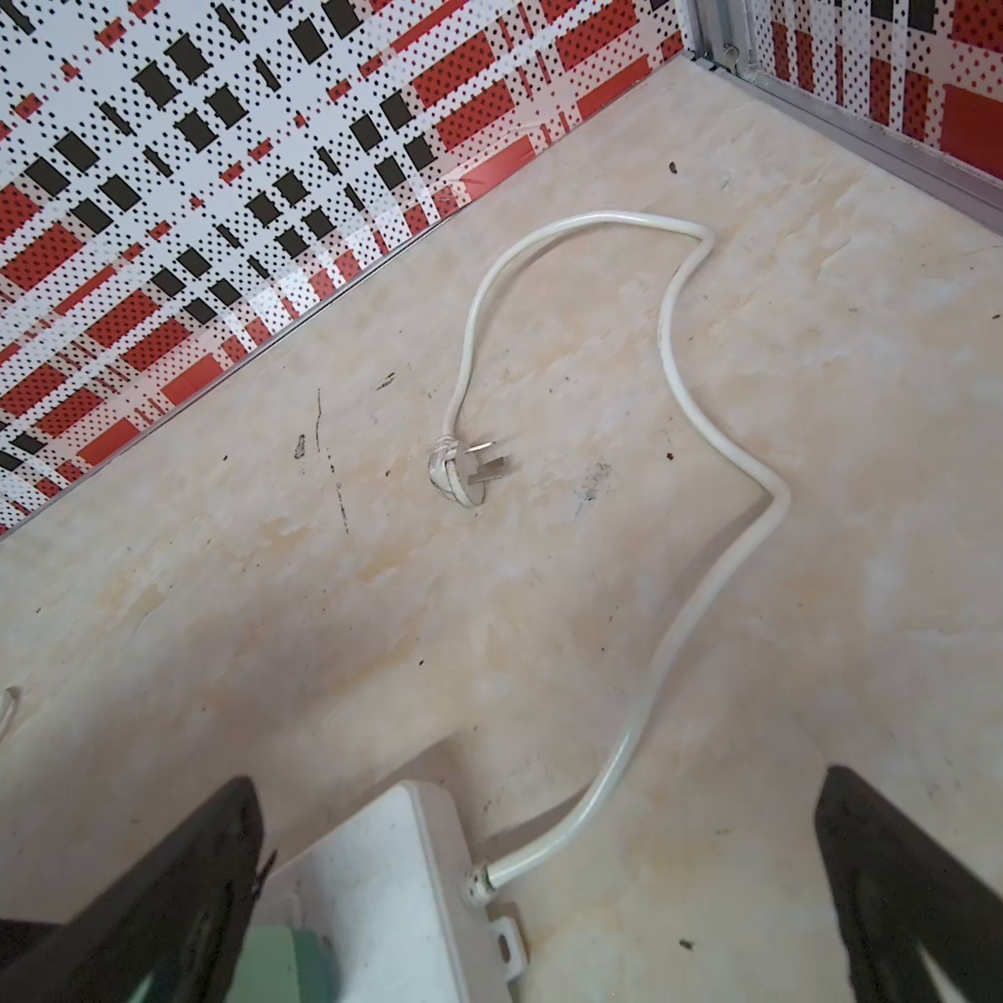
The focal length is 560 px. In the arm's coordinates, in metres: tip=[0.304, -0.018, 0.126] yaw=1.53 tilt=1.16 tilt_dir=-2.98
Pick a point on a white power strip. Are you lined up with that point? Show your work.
White power strip: at (374, 886)
Spot straight below the gripper: (683, 882)
Offset right in the picture ≈ -0.098 m
Offset up in the picture ≈ -0.002 m
Picture right, in the arm's axes = (cos(yaw), sin(yaw)) = (cos(1.53), sin(1.53)) = (0.041, 0.999)
Picture up, in the arm's axes = (-sin(yaw), cos(yaw)) = (-0.999, 0.041)
Move = offset right × picture right + offset up × picture up = -0.098 × (0.041, 0.999) + (-0.002) × (-0.999, 0.041) = (-0.002, -0.098) m
Goal = tip + move = (0.304, -0.018) + (-0.002, -0.098) = (0.302, -0.116) m
Length of the move = √((-0.002)² + (-0.098)²) = 0.098 m
Lined up (within 0.02 m)? 0.098 ≥ 0.02, so no
